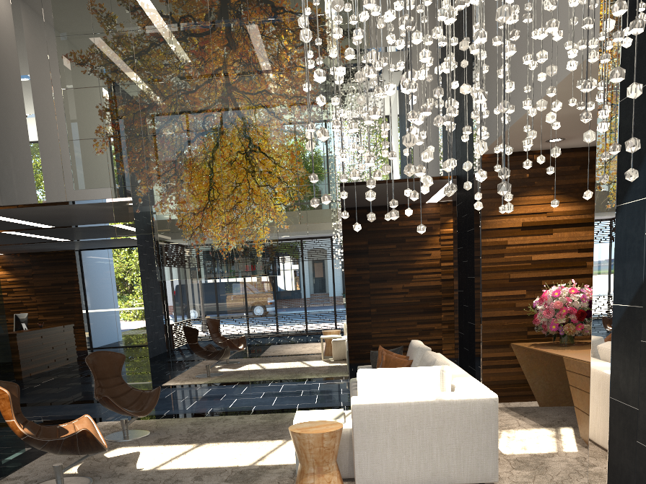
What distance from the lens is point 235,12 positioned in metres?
7.93

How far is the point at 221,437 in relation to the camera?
6.13 metres

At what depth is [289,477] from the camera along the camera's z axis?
15.4ft

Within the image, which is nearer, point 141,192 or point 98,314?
point 141,192

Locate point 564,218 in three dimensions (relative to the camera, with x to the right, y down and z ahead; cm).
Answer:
(267, -23, 724)

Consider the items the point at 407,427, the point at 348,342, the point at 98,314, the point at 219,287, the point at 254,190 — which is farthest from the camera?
the point at 98,314

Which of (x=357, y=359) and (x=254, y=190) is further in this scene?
(x=357, y=359)

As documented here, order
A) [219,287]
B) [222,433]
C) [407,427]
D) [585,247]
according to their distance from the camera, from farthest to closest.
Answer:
[219,287] > [585,247] > [222,433] > [407,427]

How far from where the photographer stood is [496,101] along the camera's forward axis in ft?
21.6

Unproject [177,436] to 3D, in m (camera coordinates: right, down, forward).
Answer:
(-1.55, 2.01, 6.29)

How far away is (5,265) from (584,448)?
55.3 feet

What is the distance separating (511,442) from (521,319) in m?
2.09

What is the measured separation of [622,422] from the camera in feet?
11.5

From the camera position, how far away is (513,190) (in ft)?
23.9

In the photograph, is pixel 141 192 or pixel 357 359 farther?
pixel 357 359

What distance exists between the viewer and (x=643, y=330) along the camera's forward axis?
333cm

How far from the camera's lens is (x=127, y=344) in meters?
17.8

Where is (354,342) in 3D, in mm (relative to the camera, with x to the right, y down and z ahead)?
(578, 1833, 11449)

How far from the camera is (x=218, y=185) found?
7819 mm

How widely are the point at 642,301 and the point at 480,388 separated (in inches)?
58.3

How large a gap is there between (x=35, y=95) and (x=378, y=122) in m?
4.53

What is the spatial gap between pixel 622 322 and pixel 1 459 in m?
5.55

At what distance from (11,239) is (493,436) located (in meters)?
12.3
